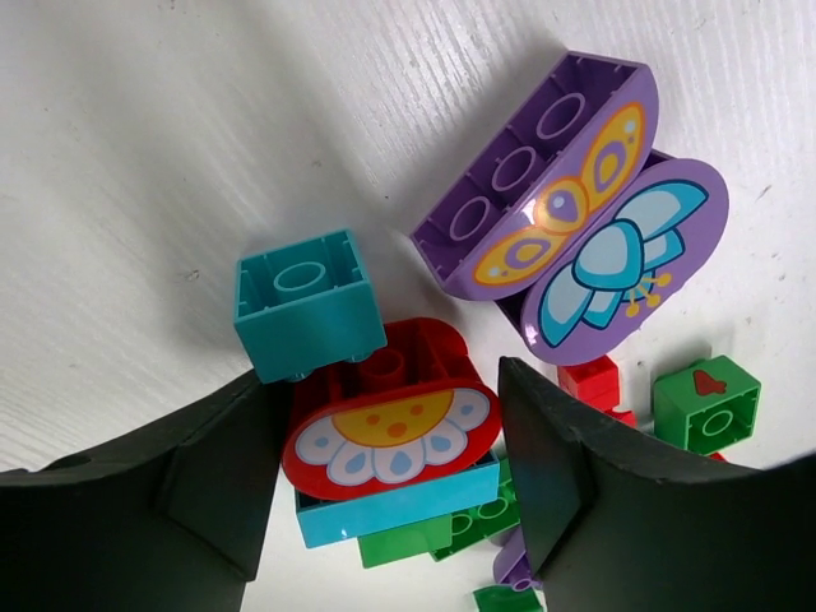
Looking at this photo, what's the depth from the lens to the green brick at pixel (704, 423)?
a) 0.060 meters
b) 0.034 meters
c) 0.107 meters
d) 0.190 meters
d)
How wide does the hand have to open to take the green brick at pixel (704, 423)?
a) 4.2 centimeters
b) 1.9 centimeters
a)
